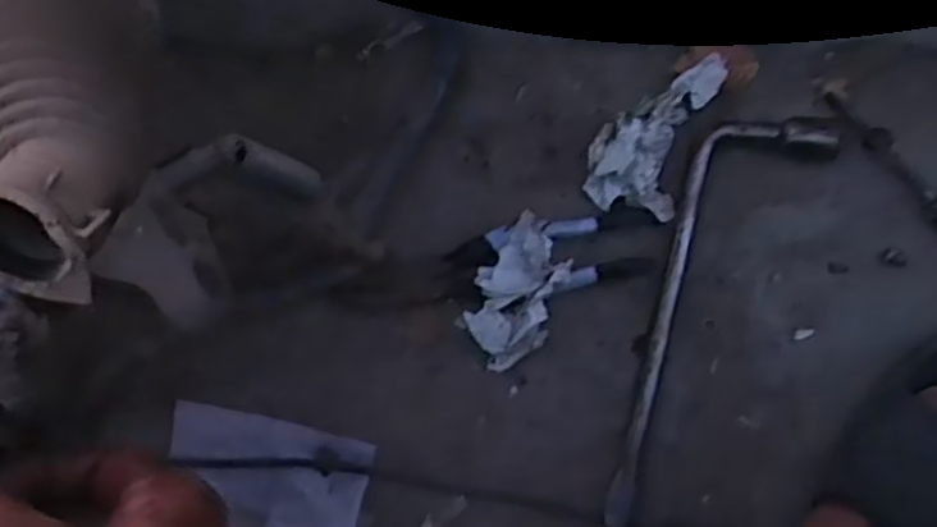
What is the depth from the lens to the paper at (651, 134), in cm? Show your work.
Edge pixels: (717, 54), (656, 217)
Actual span parallel to the image plane ≈ 10.4 cm
Span in the image = sqrt((717 - 656)^2 + (217 - 54)^2) = 174 px
Focal length ≈ 910 px
Distance from the camera = focal length * actual span / span in the image = 910 * 10.4 / 174 = 54.4 cm
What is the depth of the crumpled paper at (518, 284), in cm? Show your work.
Edge pixels: (542, 220), (488, 369)
Actual span parallel to the image plane ≈ 9.6 cm
Span in the image = sqrt((542 - 488)^2 + (369 - 220)^2) = 158 px
Distance from the camera = focal length * actual span / span in the image = 910 * 9.6 / 158 = 55.3 cm
